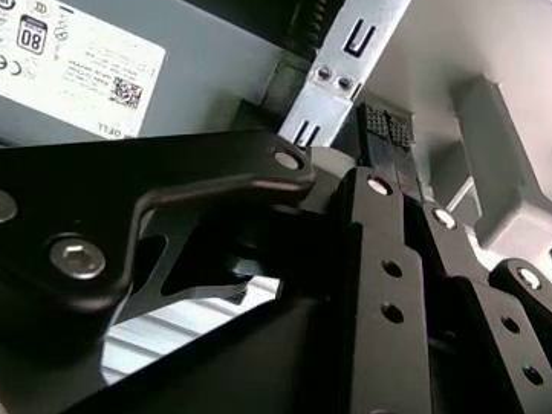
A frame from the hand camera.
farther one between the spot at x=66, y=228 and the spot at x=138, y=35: the spot at x=138, y=35
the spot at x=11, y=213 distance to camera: 3 inches
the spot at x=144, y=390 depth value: 3 inches
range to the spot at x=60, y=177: 3 inches
